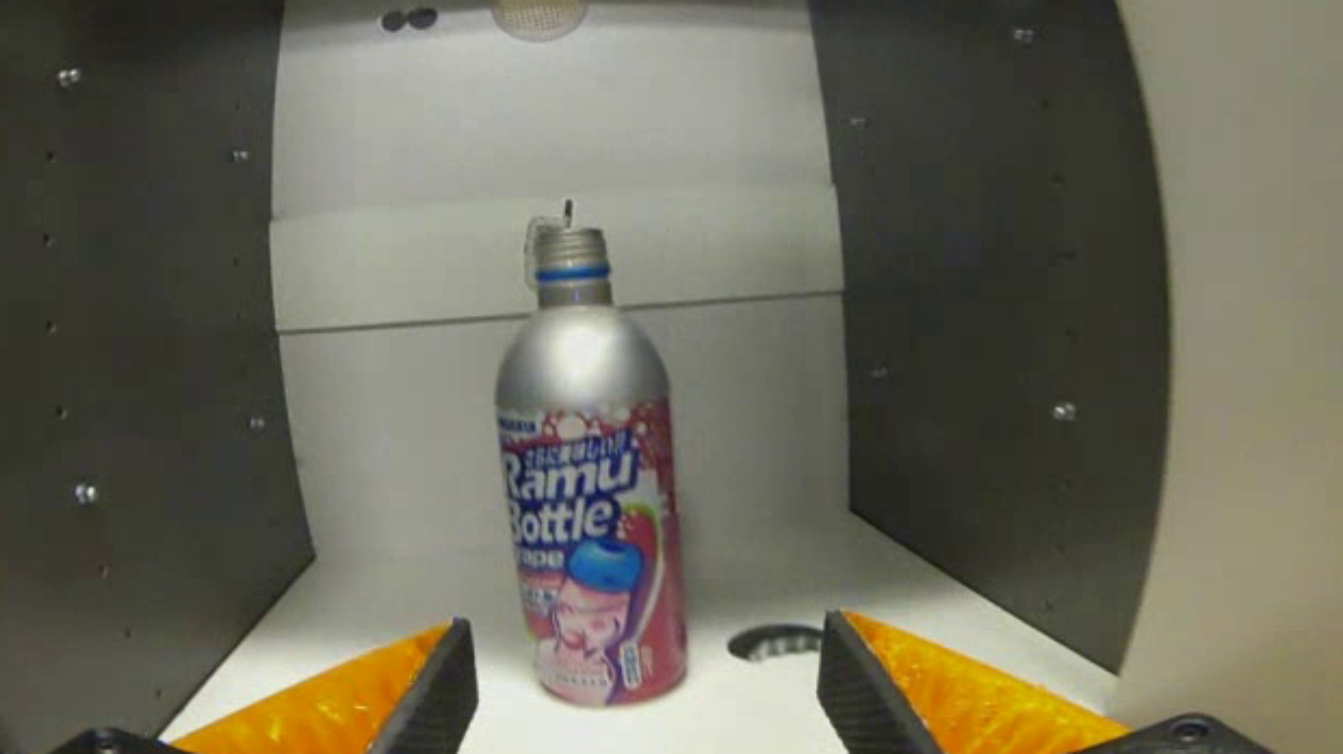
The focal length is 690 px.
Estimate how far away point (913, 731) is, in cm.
8.9
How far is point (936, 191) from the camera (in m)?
0.302
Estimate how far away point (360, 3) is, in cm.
37.1
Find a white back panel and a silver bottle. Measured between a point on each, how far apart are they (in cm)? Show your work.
White back panel: at (551, 105), depth: about 39.6 cm
Silver bottle: at (585, 490), depth: about 21.8 cm
Difference across the image: about 21.6 cm
Depth difference = 39.6 - 21.8 = 17.8 cm
Distance = sqrt(difference across the image^2 + depth difference^2) = sqrt(21.6^2 + 17.8^2) = 28.0 cm
